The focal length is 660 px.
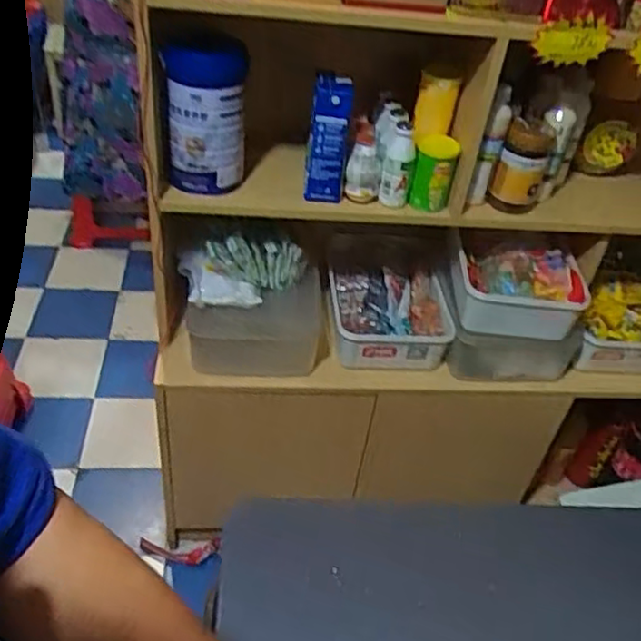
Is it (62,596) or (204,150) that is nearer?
(62,596)

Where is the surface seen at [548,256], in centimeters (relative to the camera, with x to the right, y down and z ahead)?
(41.6, -11.7, 119.6)

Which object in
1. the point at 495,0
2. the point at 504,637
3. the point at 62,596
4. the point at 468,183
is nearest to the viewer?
the point at 62,596

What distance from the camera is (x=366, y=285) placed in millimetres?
1328

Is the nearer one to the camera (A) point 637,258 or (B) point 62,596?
(B) point 62,596

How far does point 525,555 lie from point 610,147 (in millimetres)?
806

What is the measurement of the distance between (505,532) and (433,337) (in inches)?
19.54

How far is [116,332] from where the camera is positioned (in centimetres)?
212.9

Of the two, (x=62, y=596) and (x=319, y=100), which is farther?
(x=319, y=100)

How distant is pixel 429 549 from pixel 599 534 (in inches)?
7.91

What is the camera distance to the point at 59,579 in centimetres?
38.7

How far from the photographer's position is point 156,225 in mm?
1064

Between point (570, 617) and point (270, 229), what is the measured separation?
789 millimetres

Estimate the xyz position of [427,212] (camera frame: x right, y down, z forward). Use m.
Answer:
(0.182, -0.185, 1.122)

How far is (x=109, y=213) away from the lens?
2.505m

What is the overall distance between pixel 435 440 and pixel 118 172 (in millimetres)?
1465

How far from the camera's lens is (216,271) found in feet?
3.916

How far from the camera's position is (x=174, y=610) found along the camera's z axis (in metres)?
0.384

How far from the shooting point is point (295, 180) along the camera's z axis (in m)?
1.132

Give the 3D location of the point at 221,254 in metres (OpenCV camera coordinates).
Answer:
(-0.177, -0.118, 1.182)

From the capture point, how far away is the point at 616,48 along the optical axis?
94.2cm

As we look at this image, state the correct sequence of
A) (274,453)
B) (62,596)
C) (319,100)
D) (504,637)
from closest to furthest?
(62,596) → (504,637) → (319,100) → (274,453)

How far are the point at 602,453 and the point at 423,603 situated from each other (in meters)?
0.978
